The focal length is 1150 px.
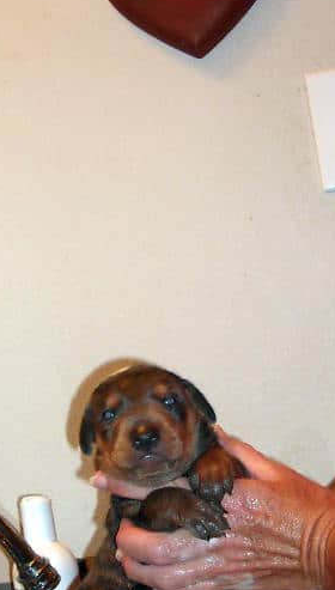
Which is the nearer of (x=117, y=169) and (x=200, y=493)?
(x=200, y=493)

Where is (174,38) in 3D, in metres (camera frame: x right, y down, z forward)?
(0.01, -0.28, 1.25)

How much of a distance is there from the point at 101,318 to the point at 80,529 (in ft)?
0.77

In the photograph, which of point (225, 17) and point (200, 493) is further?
point (225, 17)

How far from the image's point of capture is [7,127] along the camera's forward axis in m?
1.31

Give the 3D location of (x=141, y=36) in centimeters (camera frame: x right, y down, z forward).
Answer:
(-3, -29, 129)

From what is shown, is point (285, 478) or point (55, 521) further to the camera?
point (55, 521)

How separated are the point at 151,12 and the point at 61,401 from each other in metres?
0.44

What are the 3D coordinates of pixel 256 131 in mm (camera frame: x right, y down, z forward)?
(100, -183, 1283)

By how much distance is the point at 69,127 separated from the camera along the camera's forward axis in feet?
4.27

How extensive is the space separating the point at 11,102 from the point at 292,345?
420mm

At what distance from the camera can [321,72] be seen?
127 cm

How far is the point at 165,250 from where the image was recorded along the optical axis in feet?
4.23

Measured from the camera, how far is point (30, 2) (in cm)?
131

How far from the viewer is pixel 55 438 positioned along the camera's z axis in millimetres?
1294

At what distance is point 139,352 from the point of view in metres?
1.29

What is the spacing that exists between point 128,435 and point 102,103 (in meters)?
0.46

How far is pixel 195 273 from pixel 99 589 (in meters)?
0.38

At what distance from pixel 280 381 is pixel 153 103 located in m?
0.34

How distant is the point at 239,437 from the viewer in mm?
1282

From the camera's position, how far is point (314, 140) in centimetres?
127
